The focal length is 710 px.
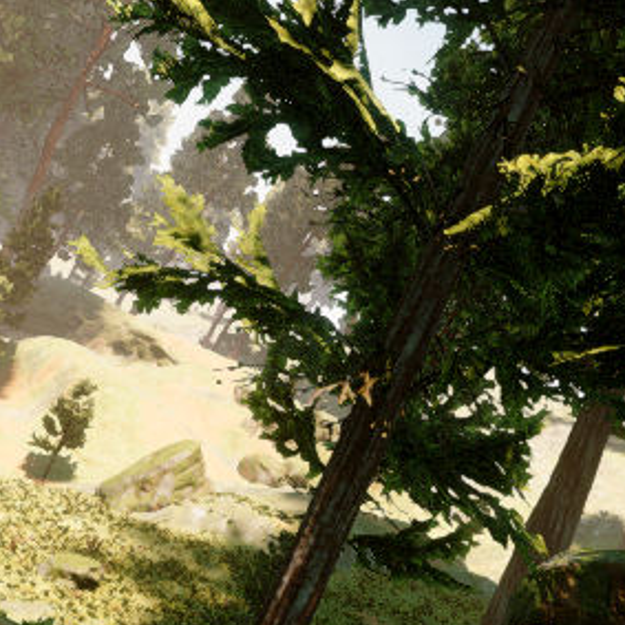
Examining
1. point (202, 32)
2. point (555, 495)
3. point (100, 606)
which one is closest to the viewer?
point (202, 32)

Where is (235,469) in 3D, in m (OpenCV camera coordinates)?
(-6.85, 12.85, 58.82)

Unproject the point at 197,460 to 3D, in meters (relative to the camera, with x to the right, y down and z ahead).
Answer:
(-6.48, 7.94, 38.12)

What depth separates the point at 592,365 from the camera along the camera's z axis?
30299 millimetres

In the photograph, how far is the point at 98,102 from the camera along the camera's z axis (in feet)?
240

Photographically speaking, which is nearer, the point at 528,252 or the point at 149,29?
the point at 149,29

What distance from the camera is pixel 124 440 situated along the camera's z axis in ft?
161

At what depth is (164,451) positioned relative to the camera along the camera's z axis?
38181 millimetres

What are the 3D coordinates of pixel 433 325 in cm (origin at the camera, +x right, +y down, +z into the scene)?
(124, 12, 810)

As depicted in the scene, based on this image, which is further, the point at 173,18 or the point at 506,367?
the point at 506,367

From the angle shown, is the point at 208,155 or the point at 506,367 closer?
the point at 506,367

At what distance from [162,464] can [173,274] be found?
28.7 metres

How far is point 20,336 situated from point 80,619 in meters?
59.9

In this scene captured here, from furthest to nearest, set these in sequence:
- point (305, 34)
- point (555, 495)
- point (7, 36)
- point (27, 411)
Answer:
point (7, 36)
point (27, 411)
point (555, 495)
point (305, 34)

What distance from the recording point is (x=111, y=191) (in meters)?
71.7

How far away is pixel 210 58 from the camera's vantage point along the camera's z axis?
6.96 meters

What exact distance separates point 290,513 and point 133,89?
50820 millimetres

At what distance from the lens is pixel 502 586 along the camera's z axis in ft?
99.0

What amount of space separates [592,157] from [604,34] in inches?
659

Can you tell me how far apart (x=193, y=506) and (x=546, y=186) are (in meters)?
32.4

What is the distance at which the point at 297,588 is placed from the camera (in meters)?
7.59

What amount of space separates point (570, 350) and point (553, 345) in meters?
0.23

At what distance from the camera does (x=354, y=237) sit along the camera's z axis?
66.5 feet
